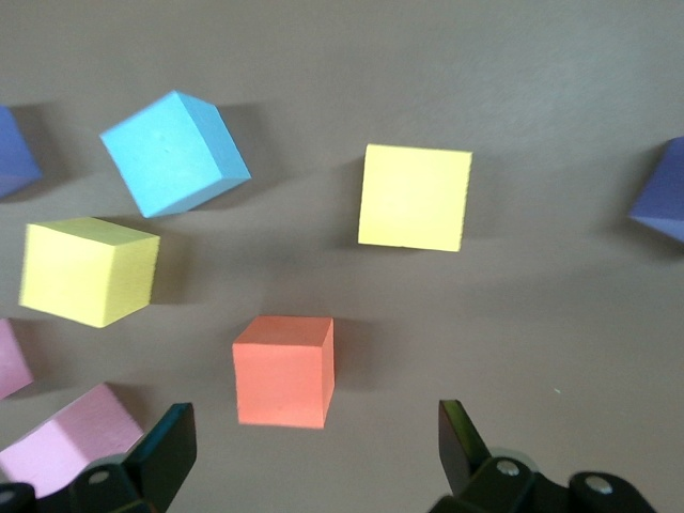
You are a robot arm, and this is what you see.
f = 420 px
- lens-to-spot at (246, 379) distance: 0.280 metres
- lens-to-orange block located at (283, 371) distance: 0.277 metres
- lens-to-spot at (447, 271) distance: 0.316 metres
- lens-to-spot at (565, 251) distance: 0.304 metres
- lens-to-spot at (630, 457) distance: 0.329 metres
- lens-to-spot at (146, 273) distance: 0.329 metres
